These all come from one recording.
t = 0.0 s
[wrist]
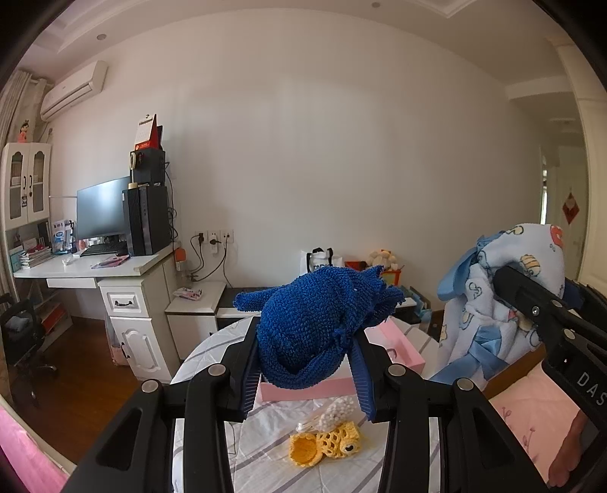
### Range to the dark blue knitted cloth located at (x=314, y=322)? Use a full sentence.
Along the camera's viewing axis, the dark blue knitted cloth located at (x=314, y=322) is 0.10 m out.

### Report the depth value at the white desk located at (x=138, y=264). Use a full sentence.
The z-distance from the camera to the white desk located at (x=138, y=264) is 1.00 m.

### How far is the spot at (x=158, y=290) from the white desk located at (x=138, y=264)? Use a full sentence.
The actual distance between the spot at (x=158, y=290) and the white desk located at (x=138, y=264) is close to 0.21 m.

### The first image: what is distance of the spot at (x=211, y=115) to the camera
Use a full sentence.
The spot at (x=211, y=115) is at a depth of 1.23 m.

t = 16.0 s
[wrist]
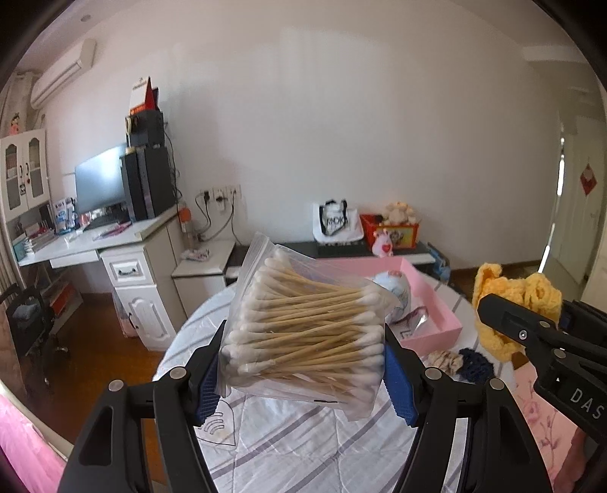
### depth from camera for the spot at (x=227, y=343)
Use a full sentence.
Along the camera's viewing axis, the spot at (x=227, y=343) is 0.09 m out.

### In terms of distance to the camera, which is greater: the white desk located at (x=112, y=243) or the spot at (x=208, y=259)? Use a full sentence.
Of the white desk located at (x=112, y=243) and the spot at (x=208, y=259), the more distant from the viewpoint is the spot at (x=208, y=259).

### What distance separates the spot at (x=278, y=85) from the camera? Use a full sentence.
The camera sees the spot at (x=278, y=85) at a depth of 1.04 m.

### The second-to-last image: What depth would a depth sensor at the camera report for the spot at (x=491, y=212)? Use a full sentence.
The spot at (x=491, y=212) lies at roughly 1.62 m from the camera.

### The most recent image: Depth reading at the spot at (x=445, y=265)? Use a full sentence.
Looking through the camera, the spot at (x=445, y=265) is about 1.26 m away.

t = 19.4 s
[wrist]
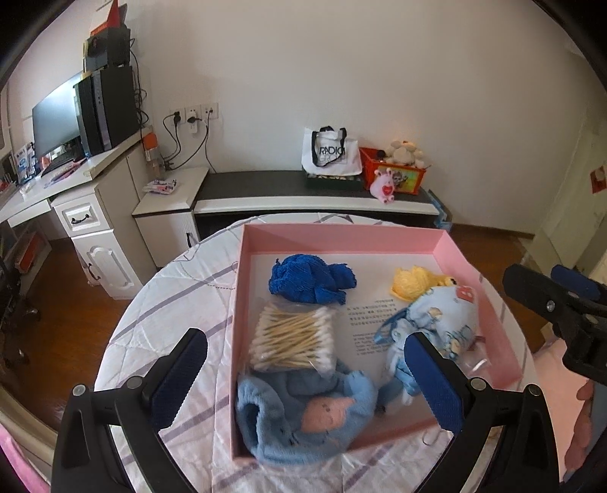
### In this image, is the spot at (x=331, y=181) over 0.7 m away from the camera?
yes

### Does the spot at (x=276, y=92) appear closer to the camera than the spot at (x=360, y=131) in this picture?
yes

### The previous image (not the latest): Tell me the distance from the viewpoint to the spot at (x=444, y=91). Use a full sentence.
The z-distance from the camera to the spot at (x=444, y=91) is 1.03 m.

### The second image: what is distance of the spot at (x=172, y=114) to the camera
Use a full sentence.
The spot at (x=172, y=114) has a depth from the camera of 1.04 m.

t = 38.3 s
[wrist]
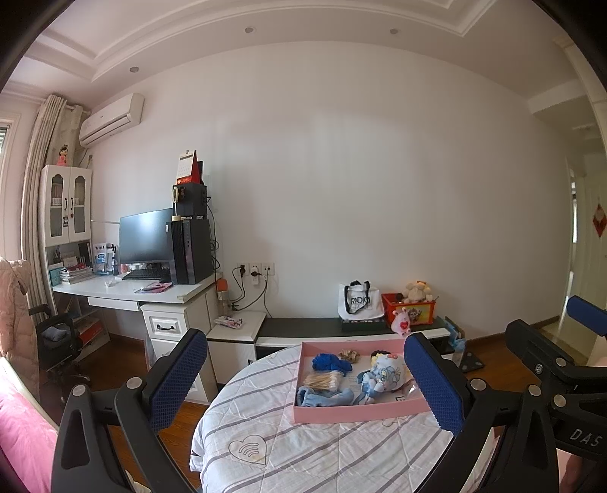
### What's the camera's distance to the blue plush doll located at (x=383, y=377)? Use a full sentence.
The blue plush doll located at (x=383, y=377) lies at roughly 0.36 m from the camera.

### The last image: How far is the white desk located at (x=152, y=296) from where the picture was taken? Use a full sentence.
Relative to the camera, the white desk located at (x=152, y=296) sits at a depth of 0.96 m.

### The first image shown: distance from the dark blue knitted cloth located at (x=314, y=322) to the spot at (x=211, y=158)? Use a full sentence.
The real-world distance between the dark blue knitted cloth located at (x=314, y=322) and the spot at (x=211, y=158) is approximately 1.53 m.

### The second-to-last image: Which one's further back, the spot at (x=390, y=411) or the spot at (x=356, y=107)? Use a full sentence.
Of the spot at (x=390, y=411) and the spot at (x=356, y=107), the more distant from the viewpoint is the spot at (x=356, y=107).

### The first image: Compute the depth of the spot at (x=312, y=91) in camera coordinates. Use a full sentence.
Looking through the camera, the spot at (x=312, y=91) is about 1.24 m away.

